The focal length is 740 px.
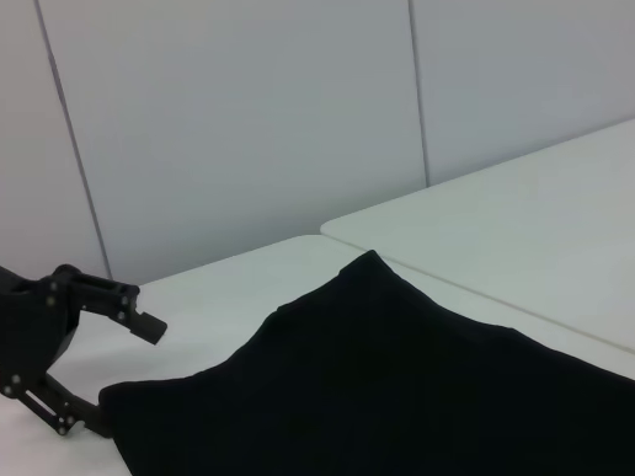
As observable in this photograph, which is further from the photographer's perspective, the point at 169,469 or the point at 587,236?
the point at 587,236

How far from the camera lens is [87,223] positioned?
0.768m

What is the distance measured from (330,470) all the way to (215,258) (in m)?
0.461

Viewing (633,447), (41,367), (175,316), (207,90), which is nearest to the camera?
(633,447)

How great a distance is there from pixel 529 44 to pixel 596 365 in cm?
60.2

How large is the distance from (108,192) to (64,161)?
0.053 meters

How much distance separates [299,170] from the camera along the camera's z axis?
858 mm

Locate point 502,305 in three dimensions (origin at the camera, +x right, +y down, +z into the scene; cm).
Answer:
(14.3, 5.2, 57.4)

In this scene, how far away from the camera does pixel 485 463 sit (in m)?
0.393

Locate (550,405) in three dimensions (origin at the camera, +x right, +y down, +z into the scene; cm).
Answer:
(13.6, 9.7, 43.4)

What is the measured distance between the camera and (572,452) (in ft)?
1.286

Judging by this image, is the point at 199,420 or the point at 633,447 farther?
the point at 199,420

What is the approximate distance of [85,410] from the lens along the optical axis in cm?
48.5

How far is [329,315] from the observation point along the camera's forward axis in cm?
59.1

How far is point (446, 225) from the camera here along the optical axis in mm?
775

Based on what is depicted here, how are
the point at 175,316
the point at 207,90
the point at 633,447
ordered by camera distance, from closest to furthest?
the point at 633,447 → the point at 175,316 → the point at 207,90

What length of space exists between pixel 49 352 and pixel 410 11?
1.952 feet

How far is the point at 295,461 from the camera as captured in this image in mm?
417

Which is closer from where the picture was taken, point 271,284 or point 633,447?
point 633,447

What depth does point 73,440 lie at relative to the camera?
485 mm

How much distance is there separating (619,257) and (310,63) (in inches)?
15.46

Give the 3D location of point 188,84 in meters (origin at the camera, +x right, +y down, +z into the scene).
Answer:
(-0.133, -0.160, 0.776)

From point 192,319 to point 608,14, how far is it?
2.394 feet
